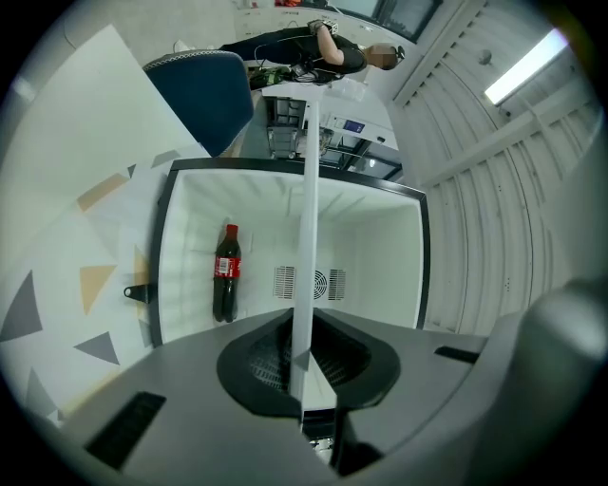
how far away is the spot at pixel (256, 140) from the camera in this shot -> Looks like 2117 millimeters.
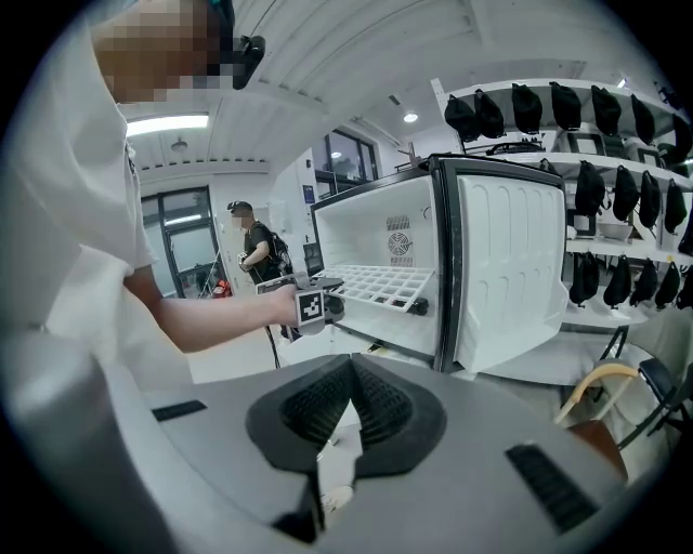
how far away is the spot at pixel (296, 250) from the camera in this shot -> Looks like 3236 millimeters.
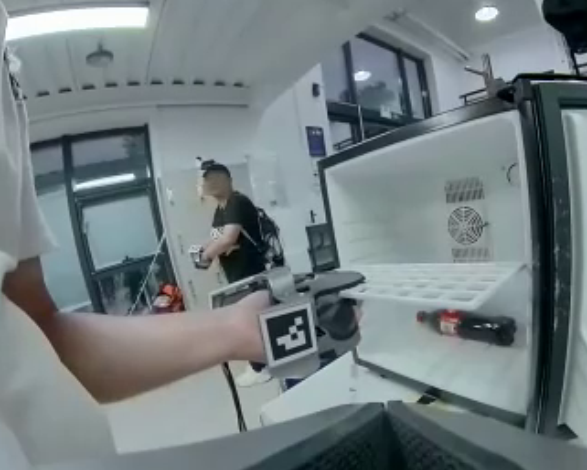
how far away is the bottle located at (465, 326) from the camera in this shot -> Looks like 468 millimeters.
